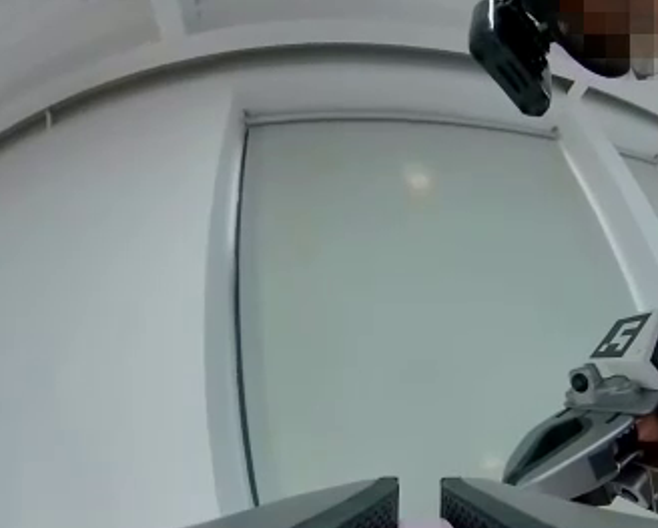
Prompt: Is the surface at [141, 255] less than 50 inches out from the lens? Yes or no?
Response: Yes

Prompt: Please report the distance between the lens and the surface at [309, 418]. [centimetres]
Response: 73.4 centimetres

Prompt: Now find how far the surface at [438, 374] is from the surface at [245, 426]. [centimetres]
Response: 54.6 centimetres

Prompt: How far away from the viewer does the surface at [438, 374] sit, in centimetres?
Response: 76.3 centimetres

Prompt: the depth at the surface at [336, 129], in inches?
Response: 50.3 inches

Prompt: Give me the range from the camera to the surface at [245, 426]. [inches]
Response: 29.0 inches

